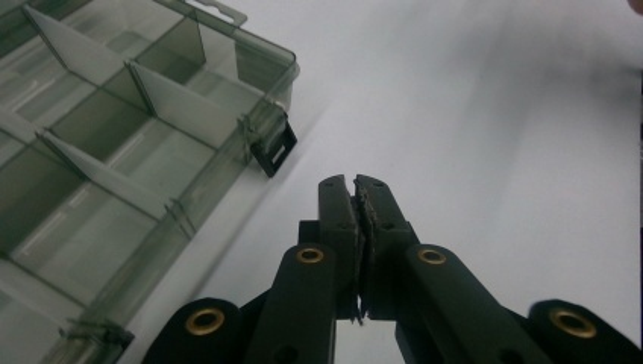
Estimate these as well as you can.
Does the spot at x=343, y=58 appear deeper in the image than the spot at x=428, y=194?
yep
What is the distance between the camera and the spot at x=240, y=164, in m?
0.170 m
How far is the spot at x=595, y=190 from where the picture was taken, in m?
0.215 m
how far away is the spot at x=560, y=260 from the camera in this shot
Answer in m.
0.188 m
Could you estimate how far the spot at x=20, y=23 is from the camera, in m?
0.164 m
